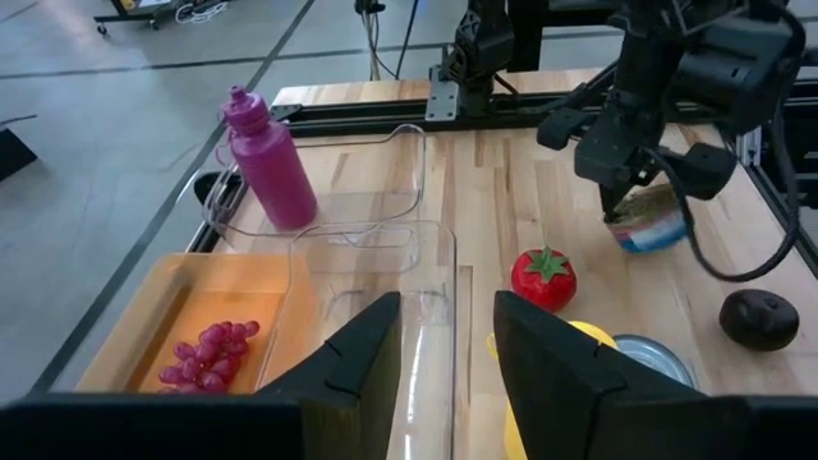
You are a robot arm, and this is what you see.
If the dark round fruit located at 759,321 were dragged vertically to the bottom of the photo, would the bottom-right quarter contain it?
1. yes 2. no
1. yes

Does moving the dark round fruit located at 759,321 rightward, as the camera sees it, eat into the gap between it and the red tomato located at 543,276?
1. yes 2. no
2. no

